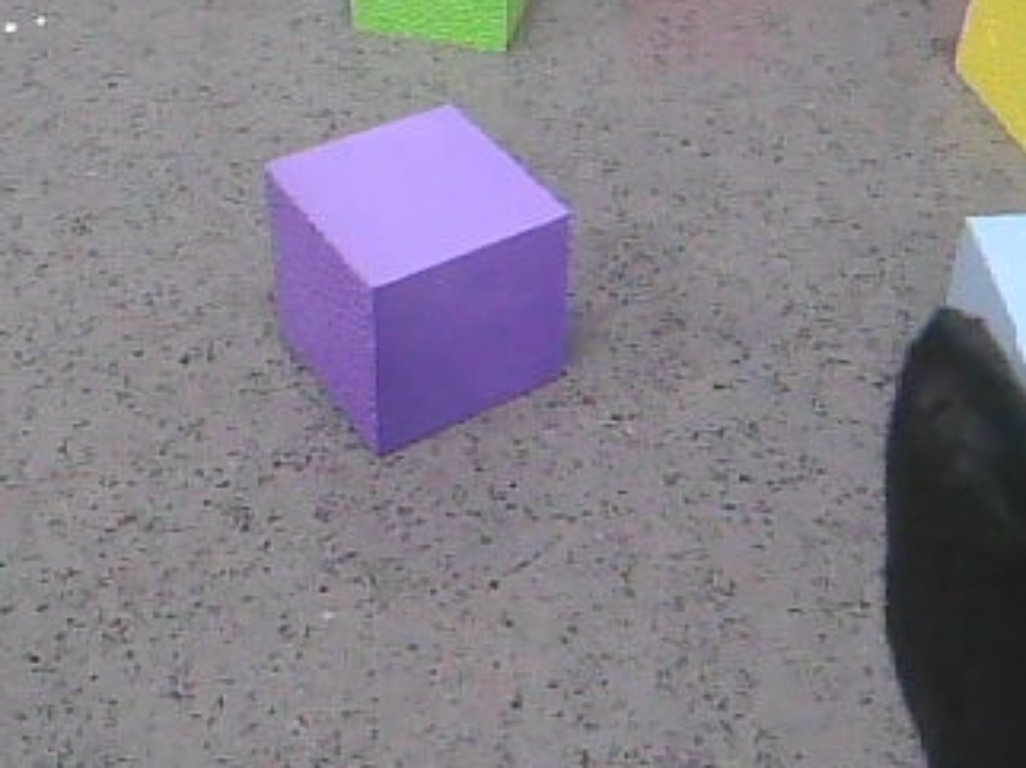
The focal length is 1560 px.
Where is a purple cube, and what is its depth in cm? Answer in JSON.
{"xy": [415, 237], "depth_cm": 39.2}
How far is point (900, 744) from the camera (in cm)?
34.4
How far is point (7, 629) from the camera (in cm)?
36.8
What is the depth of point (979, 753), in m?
0.099
